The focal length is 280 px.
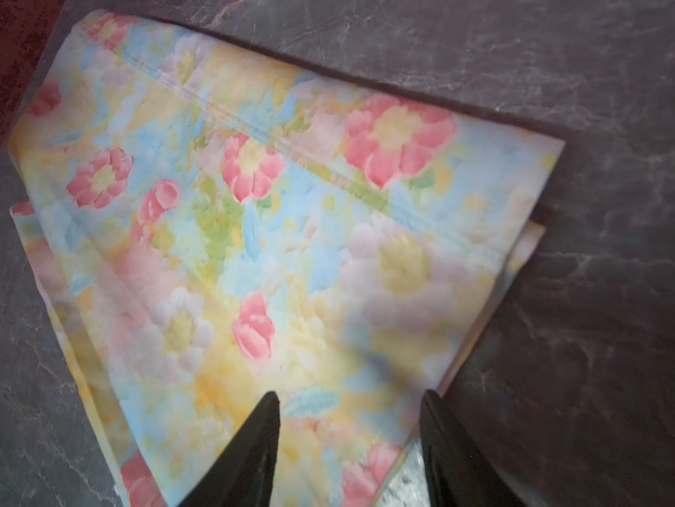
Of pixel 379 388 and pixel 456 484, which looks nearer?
pixel 456 484

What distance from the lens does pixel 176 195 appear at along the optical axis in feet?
0.605

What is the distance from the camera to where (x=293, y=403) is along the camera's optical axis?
139mm

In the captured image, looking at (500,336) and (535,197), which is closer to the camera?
(535,197)

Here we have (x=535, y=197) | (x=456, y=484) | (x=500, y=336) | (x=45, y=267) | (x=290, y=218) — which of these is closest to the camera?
(x=456, y=484)

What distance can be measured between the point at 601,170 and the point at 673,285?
0.153 feet

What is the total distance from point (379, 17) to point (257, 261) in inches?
6.04

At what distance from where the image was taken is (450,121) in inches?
4.54

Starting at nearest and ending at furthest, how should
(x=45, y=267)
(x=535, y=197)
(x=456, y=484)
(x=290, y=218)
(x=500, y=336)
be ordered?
1. (x=456, y=484)
2. (x=535, y=197)
3. (x=500, y=336)
4. (x=290, y=218)
5. (x=45, y=267)

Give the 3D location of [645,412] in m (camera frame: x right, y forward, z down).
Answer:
(0.109, 0.099, 0.052)

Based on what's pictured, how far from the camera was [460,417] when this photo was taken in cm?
12.1

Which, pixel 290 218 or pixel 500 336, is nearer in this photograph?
pixel 500 336

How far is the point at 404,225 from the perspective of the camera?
11.6 centimetres

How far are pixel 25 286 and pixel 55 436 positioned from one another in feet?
0.472

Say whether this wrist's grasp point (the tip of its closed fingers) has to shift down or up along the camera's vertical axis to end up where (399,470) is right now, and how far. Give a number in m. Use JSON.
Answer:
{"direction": "down", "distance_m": 0.042}

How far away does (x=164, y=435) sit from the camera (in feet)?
0.531

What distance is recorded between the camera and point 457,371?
12.4cm

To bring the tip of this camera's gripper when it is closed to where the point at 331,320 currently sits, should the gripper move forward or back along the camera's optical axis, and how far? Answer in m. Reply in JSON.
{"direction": "forward", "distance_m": 0.036}

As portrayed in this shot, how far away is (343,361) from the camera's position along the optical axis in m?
0.130

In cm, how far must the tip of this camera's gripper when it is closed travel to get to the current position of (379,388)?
3.3

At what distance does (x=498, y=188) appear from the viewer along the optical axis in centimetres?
10.5

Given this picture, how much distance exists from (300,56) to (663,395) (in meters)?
0.236

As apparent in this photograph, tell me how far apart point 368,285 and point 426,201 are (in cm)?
4.1

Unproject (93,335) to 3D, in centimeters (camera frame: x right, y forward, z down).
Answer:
(-16.2, 19.5, 5.1)

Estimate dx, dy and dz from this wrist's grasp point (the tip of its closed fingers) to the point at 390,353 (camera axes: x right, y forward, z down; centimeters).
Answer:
(2.1, 2.6, -0.8)

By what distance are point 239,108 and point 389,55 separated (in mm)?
91

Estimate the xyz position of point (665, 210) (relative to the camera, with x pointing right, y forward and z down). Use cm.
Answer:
(12.4, 10.4, -1.5)
